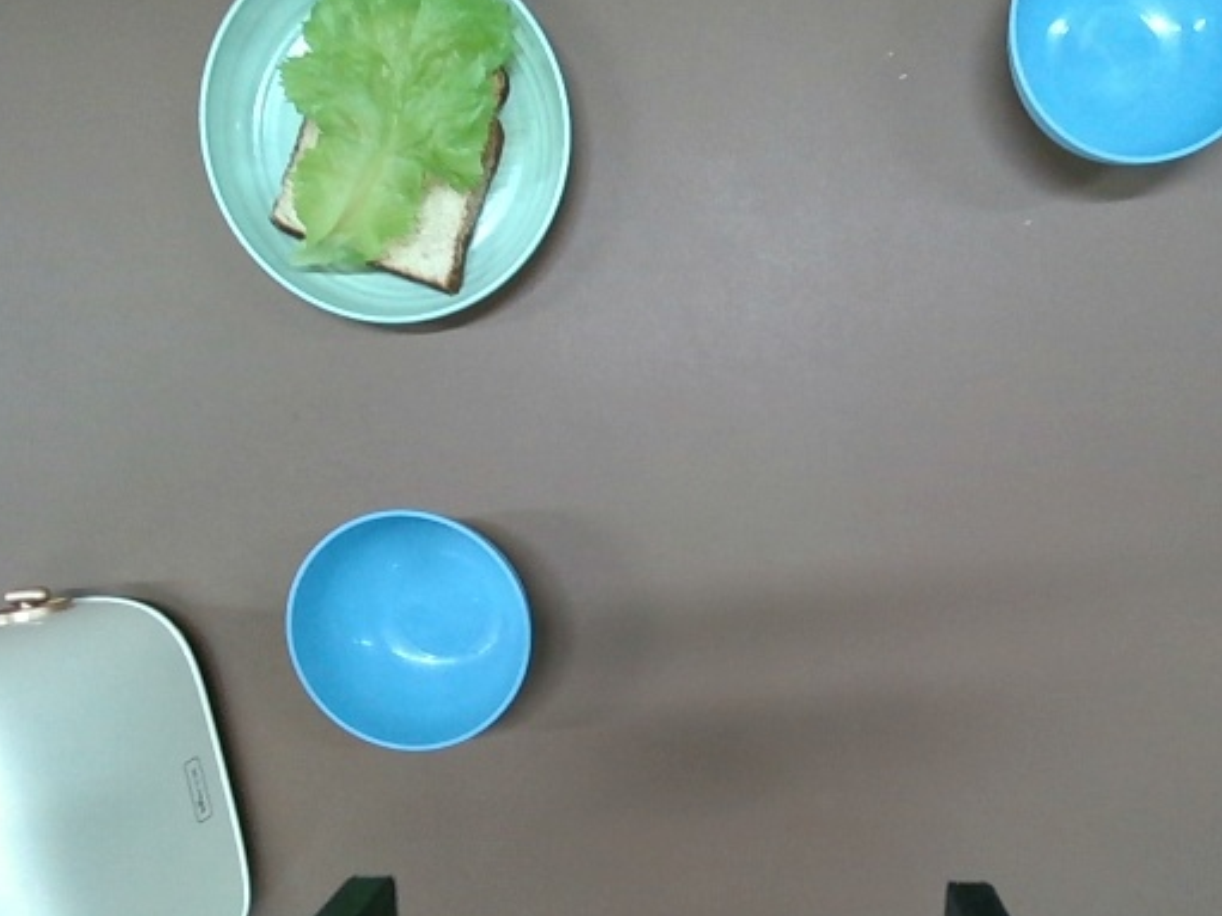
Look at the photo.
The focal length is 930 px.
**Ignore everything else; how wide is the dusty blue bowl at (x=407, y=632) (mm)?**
For the dusty blue bowl at (x=407, y=632), the width is 133 millimeters.

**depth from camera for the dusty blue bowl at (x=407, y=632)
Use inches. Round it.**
From where the picture was taken, the dusty blue bowl at (x=407, y=632) is about 21 inches away.

